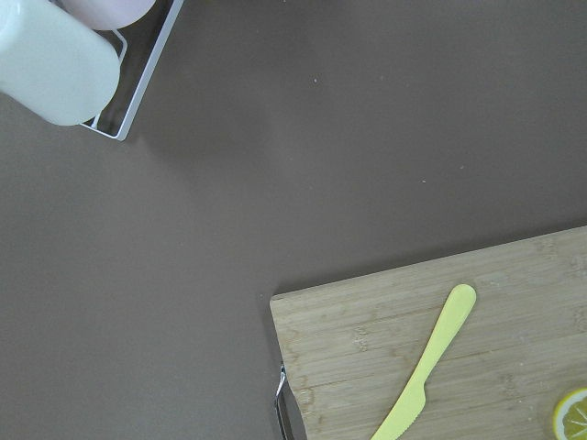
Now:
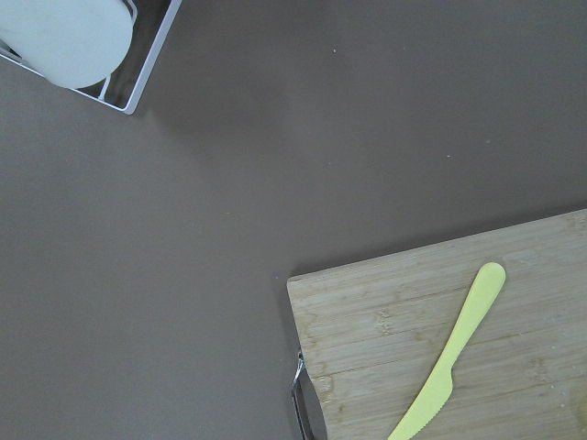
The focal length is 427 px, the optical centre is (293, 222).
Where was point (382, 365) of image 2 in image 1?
[359, 379]
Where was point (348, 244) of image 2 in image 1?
[329, 264]
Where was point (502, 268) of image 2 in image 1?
[472, 289]
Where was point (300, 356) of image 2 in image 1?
[282, 369]
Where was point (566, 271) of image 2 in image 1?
[534, 292]
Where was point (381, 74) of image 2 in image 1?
[360, 102]
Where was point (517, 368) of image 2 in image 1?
[487, 383]
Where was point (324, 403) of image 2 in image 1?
[305, 414]
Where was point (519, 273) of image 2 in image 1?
[489, 294]
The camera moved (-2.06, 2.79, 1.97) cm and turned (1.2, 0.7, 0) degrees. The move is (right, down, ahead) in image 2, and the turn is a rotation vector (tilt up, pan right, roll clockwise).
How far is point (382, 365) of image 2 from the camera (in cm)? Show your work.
Same point in image 1: (359, 379)
Lens distortion: small
Without the rotation = (359, 379) rotated by (-1.2, -0.7, 0) degrees = (354, 389)
Disparity in x = 354 - 382 = -28 px
Pixels from centre = 354 - 293 = 61 px
Depth = (focal length × move right - pixels from centre × move ahead) / disparity = (427 × (-2.06) - 61 × 1.97) / (-28) = (-879.62 - 120.17) / (-28) = -999.79 / (-28) = 35.7 cm
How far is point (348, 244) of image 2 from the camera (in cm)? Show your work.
Same point in image 1: (329, 264)
Lens distortion: small
Without the rotation = (329, 264) rotated by (-1.2, -0.7, 0) degrees = (324, 273)
Disparity in y = 273 - 244 = 29 px
Pixels from centre = 273 - 222 = 51 px
Depth = (focal length × move down - pixels from centre × move ahead) / disparity = (427 × 2.79 - 51 × 1.97) / 29 = (1191.33 - 100.47) / 29 = 1090.86 / 29 = 37.6 cm
